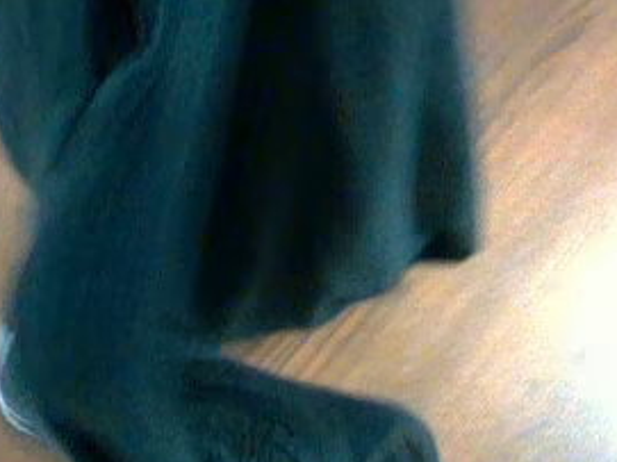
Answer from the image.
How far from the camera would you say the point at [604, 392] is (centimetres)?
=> ~41.3 cm
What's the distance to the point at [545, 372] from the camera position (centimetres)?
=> ~41.9 cm
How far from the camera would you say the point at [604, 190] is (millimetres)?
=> ~463 mm
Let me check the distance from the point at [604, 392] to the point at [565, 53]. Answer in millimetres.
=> ~221 mm
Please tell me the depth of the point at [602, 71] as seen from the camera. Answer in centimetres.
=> ~49.8 cm
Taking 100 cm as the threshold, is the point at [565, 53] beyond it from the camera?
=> No
